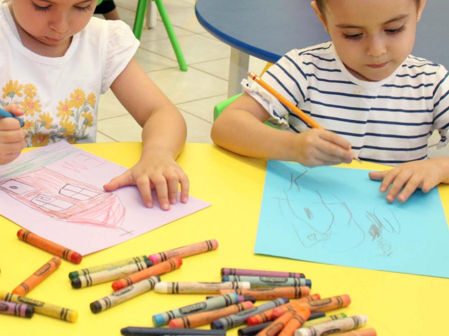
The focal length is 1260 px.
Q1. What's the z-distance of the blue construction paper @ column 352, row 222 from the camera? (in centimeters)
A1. The camera is 122.0 centimeters from the blue construction paper @ column 352, row 222.

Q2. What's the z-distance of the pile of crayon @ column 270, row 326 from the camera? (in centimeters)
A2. The camera is 102.0 centimeters from the pile of crayon @ column 270, row 326.

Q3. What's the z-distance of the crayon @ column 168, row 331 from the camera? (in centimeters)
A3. The camera is 102.4 centimeters from the crayon @ column 168, row 331.

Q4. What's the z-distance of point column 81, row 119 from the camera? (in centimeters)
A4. The camera is 157.8 centimeters from point column 81, row 119.

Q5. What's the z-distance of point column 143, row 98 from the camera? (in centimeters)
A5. The camera is 153.1 centimeters from point column 143, row 98.

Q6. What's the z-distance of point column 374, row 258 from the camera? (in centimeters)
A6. The camera is 115.2 centimeters from point column 374, row 258.

